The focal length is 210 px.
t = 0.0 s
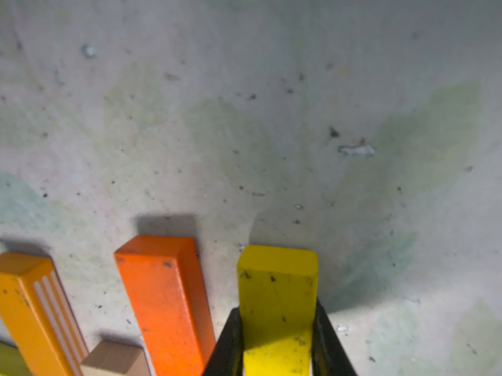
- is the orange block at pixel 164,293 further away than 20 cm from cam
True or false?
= false
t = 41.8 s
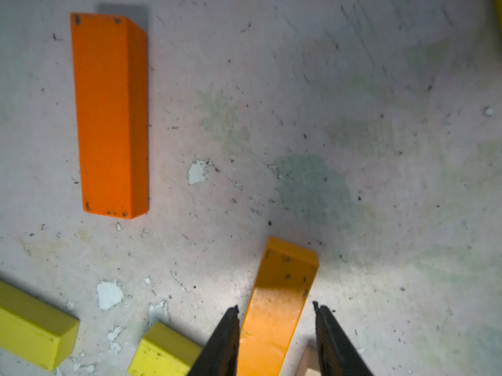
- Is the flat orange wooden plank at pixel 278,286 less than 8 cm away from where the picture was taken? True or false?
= false
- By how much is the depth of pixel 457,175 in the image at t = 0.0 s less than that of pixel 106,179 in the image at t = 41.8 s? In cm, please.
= 5.5
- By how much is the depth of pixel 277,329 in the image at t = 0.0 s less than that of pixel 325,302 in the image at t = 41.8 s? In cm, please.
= 3.6
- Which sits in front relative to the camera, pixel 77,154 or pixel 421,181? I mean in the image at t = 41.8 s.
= pixel 421,181
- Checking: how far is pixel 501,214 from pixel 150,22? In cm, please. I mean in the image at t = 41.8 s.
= 19.4
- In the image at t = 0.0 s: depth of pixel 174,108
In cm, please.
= 7.9
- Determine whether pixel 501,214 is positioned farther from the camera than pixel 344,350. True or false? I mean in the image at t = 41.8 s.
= true
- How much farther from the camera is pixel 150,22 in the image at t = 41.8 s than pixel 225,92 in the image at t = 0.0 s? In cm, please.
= 4.1
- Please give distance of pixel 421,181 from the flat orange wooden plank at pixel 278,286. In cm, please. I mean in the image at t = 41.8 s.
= 8.6
